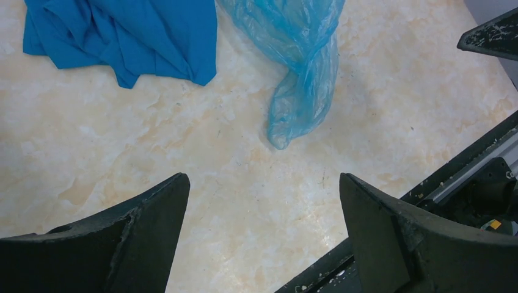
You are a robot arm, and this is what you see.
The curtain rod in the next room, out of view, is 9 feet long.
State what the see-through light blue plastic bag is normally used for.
It is normally used for holding or carrying things.

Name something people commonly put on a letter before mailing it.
A postage stamp

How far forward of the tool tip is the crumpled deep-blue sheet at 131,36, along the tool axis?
0.237m

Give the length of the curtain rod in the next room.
9 feet

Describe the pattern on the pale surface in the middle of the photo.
It is beige with faint, cloudy, stone-like mottling.

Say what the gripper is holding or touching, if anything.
The gripper's fingers are open and aren't holding anything.

